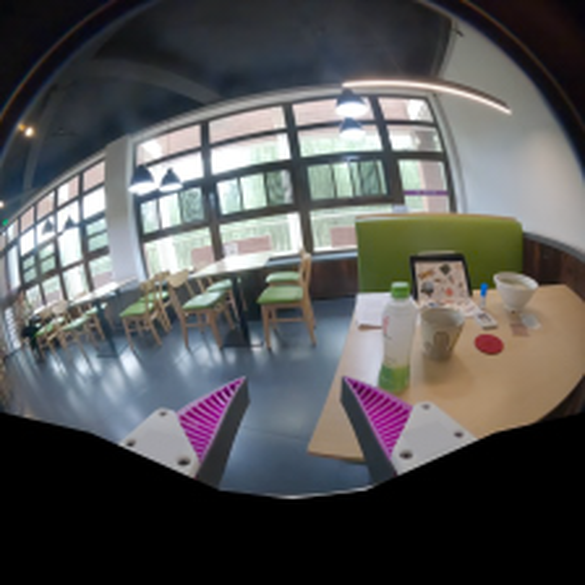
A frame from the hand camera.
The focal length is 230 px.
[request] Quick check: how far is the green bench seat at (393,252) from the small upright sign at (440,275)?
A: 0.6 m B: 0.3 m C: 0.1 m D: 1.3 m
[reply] A: 0.6 m
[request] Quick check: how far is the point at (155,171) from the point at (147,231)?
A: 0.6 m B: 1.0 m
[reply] B: 1.0 m
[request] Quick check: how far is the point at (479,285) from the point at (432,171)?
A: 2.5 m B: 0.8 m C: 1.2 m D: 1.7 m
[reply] A: 2.5 m
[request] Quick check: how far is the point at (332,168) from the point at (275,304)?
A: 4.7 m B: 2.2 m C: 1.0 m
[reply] B: 2.2 m
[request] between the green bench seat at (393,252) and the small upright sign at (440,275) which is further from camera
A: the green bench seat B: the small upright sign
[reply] A: the green bench seat
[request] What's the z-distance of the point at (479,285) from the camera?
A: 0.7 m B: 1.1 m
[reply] B: 1.1 m
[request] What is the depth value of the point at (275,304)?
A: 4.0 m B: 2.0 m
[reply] B: 2.0 m
